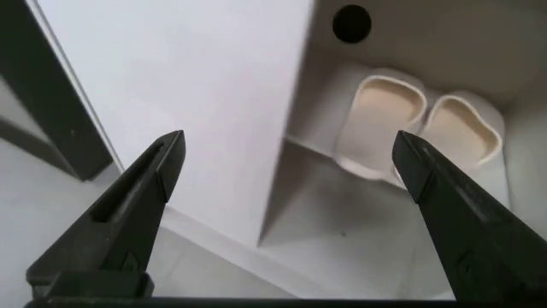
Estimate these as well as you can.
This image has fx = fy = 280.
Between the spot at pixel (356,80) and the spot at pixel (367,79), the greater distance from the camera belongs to the spot at pixel (356,80).
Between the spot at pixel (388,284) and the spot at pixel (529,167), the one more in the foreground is the spot at pixel (529,167).
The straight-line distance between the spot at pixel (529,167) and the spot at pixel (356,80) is 239 mm.
